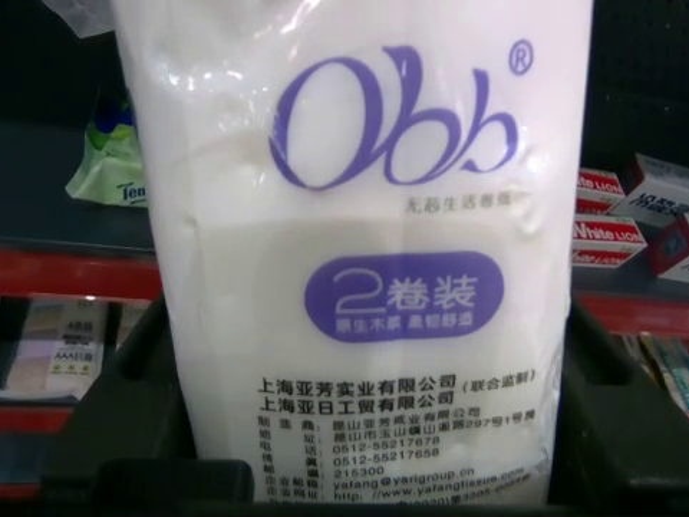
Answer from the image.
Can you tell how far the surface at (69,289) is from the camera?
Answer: 36 centimeters from the camera.
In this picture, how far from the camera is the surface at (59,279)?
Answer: Roughly 36 centimeters from the viewpoint.
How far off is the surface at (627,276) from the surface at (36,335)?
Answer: Just about 78 centimeters.
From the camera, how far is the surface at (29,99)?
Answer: Depth: 42 centimeters.
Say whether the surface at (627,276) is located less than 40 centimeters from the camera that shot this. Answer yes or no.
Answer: no
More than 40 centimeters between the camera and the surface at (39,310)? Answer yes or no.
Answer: yes
